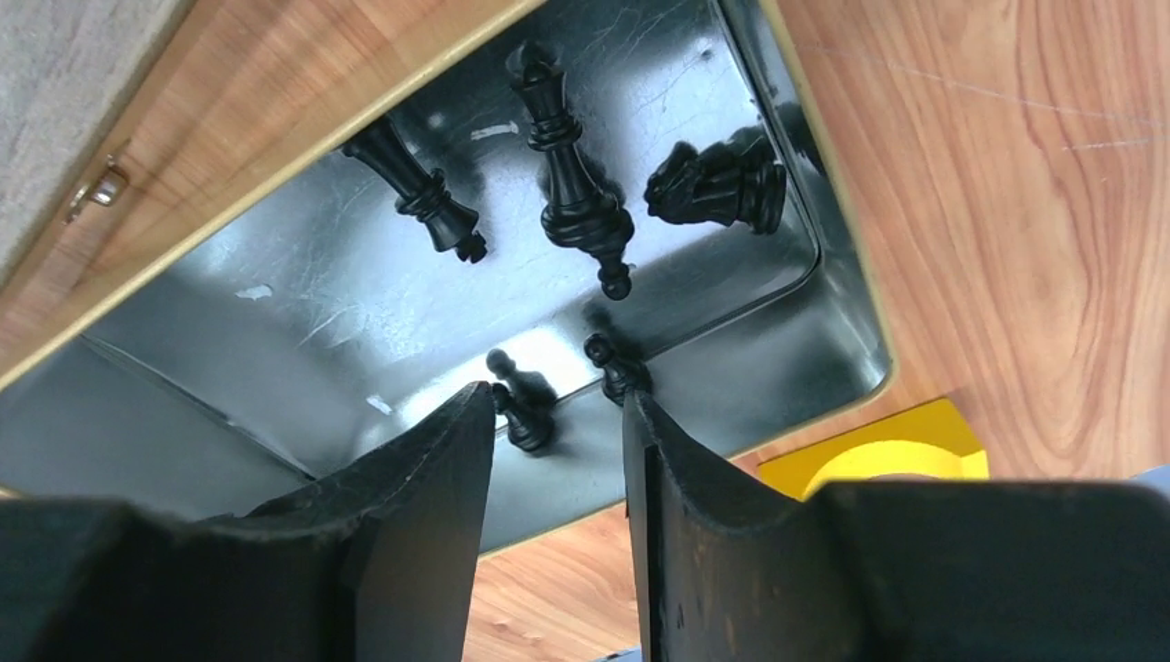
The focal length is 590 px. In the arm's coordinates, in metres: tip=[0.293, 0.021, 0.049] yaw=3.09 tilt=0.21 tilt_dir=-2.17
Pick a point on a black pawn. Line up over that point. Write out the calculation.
Black pawn: at (587, 221)
Spot straight below the gripper: (546, 312)
Gap right in the image: about 0.010 m
Gap up in the image: about 0.041 m
Image right, in the arm's axes = (cos(yaw), sin(yaw)) = (cos(3.09), sin(3.09)) = (-0.999, 0.052)
Image up, in the arm's axes = (-sin(yaw), cos(yaw)) = (-0.052, -0.999)
Move = gap right * image right + gap up * image up = 0.010 * (-0.999, 0.052) + 0.041 * (-0.052, -0.999) = (-0.012, -0.040) m
Goal = tip + move = (0.293, 0.021) + (-0.012, -0.040) = (0.281, -0.019) m
Distance to move = sqrt((-0.012)^2 + (-0.040)^2) = 0.042 m
Lined up already (within 0.02 m)? 0.042 >= 0.02, so no
